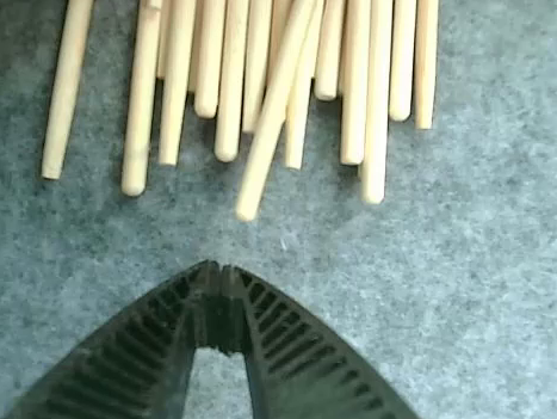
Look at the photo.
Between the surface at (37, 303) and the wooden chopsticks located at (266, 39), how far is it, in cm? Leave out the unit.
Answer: 8.6
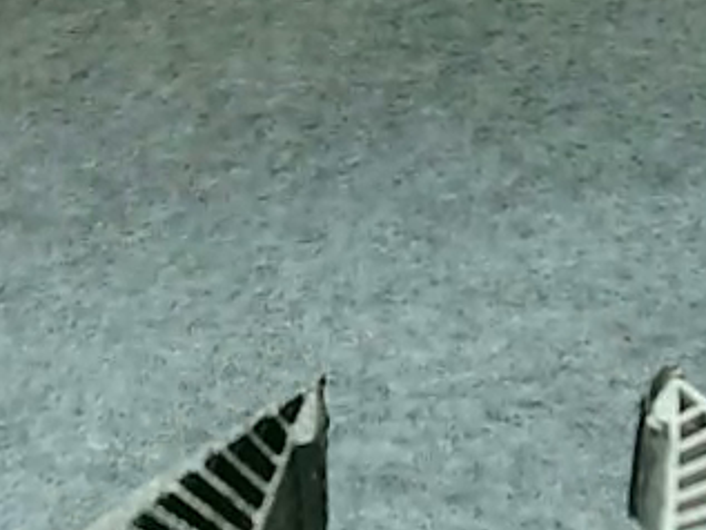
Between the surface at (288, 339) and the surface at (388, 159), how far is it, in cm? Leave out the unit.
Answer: 6.3
